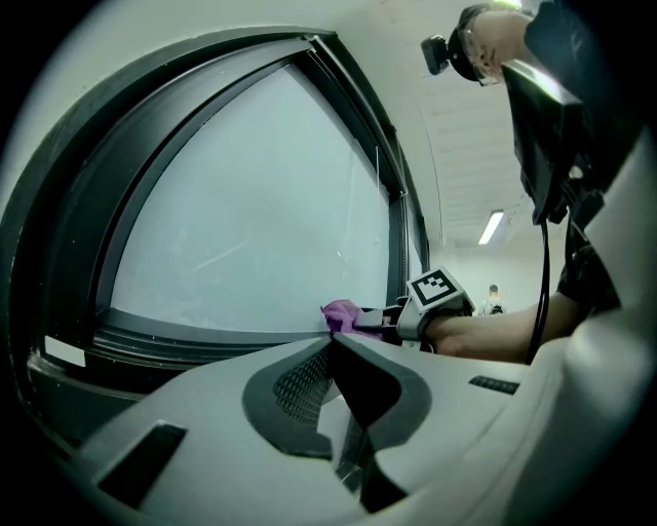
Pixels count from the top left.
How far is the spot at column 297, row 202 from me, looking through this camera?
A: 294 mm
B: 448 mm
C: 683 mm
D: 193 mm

A: 294 mm

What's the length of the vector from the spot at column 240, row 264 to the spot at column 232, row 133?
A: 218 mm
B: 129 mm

A: 218 mm

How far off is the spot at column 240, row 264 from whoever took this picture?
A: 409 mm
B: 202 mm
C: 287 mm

B: 202 mm

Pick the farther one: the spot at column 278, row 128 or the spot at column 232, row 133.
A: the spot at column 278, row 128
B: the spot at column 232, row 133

A: the spot at column 278, row 128

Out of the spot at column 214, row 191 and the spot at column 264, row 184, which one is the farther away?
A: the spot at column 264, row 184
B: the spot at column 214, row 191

A: the spot at column 264, row 184

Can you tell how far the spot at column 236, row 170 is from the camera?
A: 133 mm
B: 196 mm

B: 196 mm

